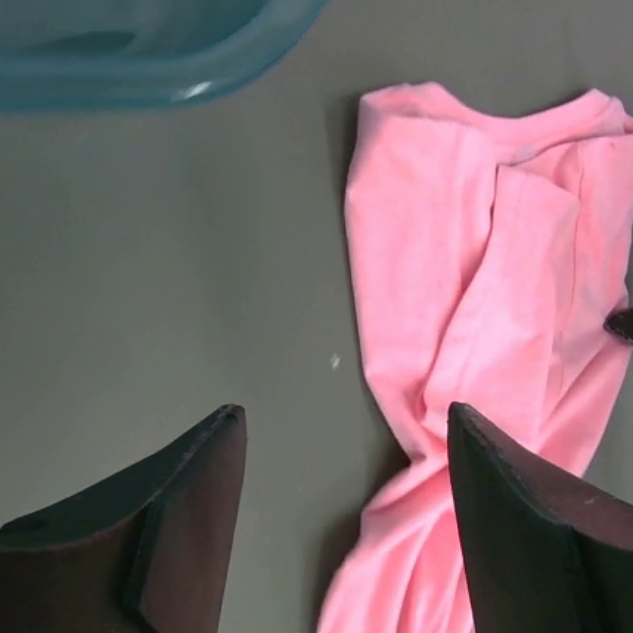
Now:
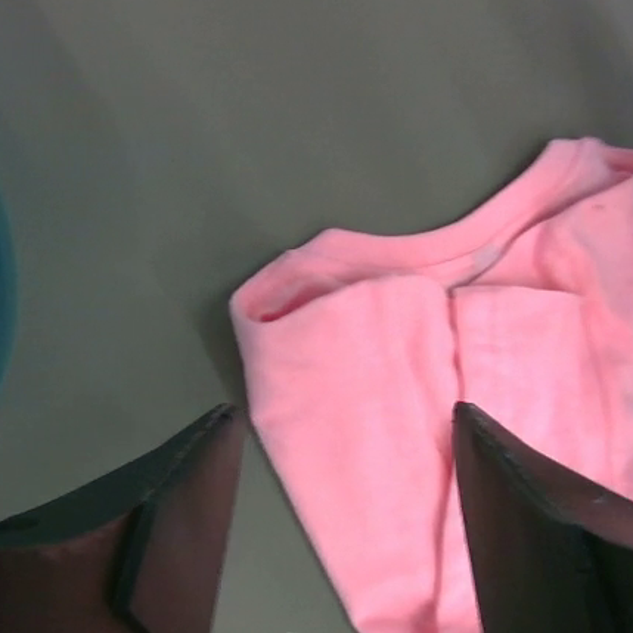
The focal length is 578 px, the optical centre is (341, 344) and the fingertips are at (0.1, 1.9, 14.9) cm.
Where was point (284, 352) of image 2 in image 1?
[389, 146]
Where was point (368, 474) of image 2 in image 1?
[411, 265]
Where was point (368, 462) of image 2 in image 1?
[414, 257]
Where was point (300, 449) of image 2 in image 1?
[370, 228]
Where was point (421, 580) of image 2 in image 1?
[422, 358]
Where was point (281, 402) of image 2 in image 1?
[372, 184]
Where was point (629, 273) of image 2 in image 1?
[614, 204]
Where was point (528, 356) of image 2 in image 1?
[537, 227]
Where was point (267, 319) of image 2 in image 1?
[390, 114]
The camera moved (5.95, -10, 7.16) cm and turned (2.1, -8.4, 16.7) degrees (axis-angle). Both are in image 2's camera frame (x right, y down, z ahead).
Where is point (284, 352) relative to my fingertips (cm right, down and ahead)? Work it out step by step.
Same point in image 1: (389, 146)
Lens distortion: small
With the camera's turn undone = (389, 146) rotated by (-2.1, 8.4, -16.7) degrees = (417, 149)
Parallax in y = 149 − 352 = -203 px
Pixels from centre = 149 − 344 = -195 px
Depth = (focal length × move down − pixels from centre × move ahead) / parallax = (578 × (-10) − (-195) × 7.16) / (-203) = (-5780 − (-1396.2)) / (-203) = -4383.8 / (-203) = 21.6 cm
Right of the camera = (x − centre x) × depth / focal length = (284 − 341) × 21.6 / 578 = -2.1 cm
Down from the camera = (y − centre y) × depth / focal length = (352 − 344) × 21.6 / 578 = 0.3 cm
Offset = (right, down, depth) − fingertips = (-2.1, 0.3, 21.6) − (0.1, 1.9, 14.9) = (-2.2, -1.6, 6.7) cm
Between the fingers? no
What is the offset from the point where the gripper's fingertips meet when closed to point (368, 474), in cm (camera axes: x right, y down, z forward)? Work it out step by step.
Same point in image 1: (411, 265)
Lens distortion: small
With the camera's turn undone = (411, 265) rotated by (-2.1, 8.4, -16.7) degrees = (474, 255)
Parallax in y = 255 − 474 = -219 px
Pixels from centre = 255 − 344 = -89 px
Depth = (focal length × move down − pixels from centre × move ahead) / parallax = (578 × (-10) − (-89) × 7.16) / (-219) = (-5780 − (-637.24)) / (-219) = -5142.76 / (-219) = 23.5 cm
Right of the camera = (x − centre x) × depth / focal length = (368 − 341) × 23.5 / 578 = 1.1 cm
Down from the camera = (y − centre y) × depth / focal length = (474 − 344) × 23.5 / 578 = 5.3 cm
Offset = (right, down, depth) − fingertips = (1.1, 5.3, 23.5) − (0.1, 1.9, 14.9) = (1.0, 3.4, 8.6) cm
Between the fingers? no
